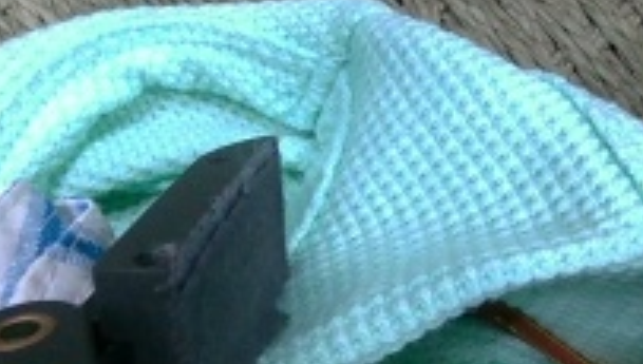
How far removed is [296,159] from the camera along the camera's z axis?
0.111 meters

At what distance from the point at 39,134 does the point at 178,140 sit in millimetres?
18

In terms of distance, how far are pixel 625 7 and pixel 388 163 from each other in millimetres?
71

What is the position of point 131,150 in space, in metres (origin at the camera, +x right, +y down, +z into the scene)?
(-0.027, -0.005, 0.106)

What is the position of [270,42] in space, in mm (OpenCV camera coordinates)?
(-7, -21, 107)

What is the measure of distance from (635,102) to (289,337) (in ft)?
0.272

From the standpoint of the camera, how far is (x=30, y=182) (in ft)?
0.337

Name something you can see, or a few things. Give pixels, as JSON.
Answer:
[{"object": "green cloth", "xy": [476, 219]}]

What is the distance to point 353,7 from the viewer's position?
10.5cm

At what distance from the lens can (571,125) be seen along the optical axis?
86 mm

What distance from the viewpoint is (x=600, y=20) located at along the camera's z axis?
13.0 cm

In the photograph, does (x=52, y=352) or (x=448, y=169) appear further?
(x=448, y=169)

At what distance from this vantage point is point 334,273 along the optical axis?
0.094m

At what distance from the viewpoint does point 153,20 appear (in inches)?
4.13

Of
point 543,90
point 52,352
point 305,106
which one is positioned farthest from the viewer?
point 305,106

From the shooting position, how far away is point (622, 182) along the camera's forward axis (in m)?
0.083
